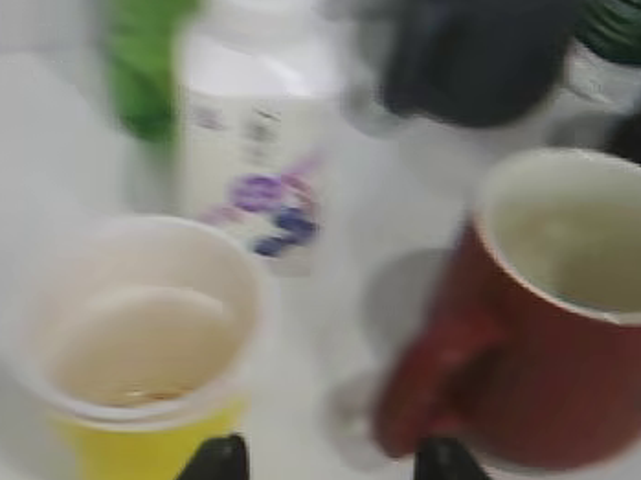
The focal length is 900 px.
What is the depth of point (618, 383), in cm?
26.9
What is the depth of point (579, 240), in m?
0.318
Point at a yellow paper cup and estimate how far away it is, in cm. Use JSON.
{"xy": [142, 363], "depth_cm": 28.5}
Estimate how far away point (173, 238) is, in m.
0.277
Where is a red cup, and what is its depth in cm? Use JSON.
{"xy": [572, 319], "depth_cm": 26.1}
